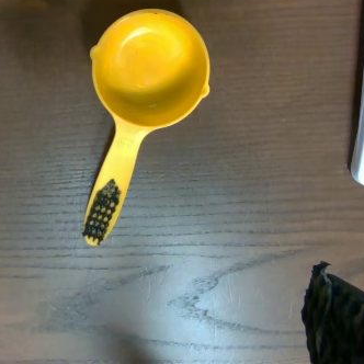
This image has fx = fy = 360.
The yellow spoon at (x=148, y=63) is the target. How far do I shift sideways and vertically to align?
right 5 mm; up 34 mm
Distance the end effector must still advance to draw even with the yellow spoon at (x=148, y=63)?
about 155 mm
